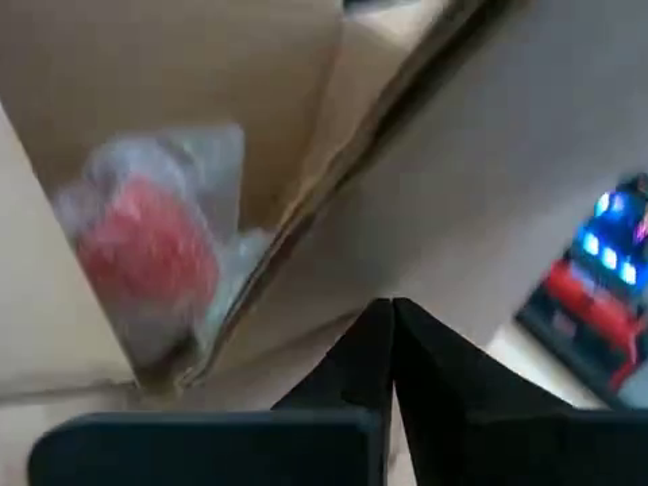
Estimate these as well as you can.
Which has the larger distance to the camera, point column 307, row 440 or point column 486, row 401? The more distant is point column 486, row 401.
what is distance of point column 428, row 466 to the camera 72 millimeters from the camera.
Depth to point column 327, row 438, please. I'd estimate 33 millimeters.
